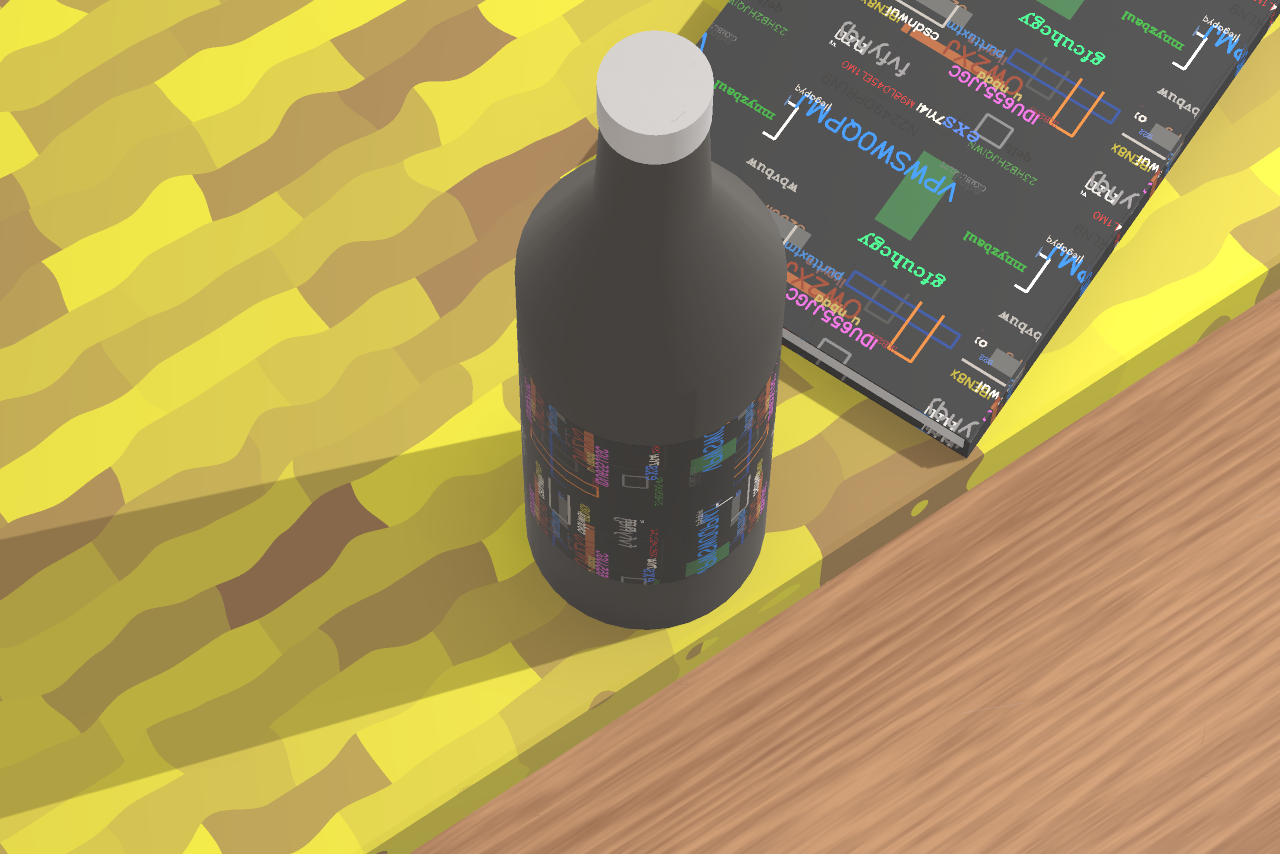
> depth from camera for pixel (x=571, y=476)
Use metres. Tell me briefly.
1.3 meters.
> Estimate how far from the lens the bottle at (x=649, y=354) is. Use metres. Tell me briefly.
The depth is 1.3 meters.
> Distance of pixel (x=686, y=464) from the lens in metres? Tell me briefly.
Close to 1.3 meters.
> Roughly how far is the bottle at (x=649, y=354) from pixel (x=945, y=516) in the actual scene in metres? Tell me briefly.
Best guess: 1.2 meters.
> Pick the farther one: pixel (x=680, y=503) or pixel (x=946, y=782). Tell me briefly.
Pixel (x=946, y=782), I'd say.
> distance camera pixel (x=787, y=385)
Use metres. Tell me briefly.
Maybe 1.5 meters.
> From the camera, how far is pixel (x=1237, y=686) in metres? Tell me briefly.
Estimated at 2.4 meters.
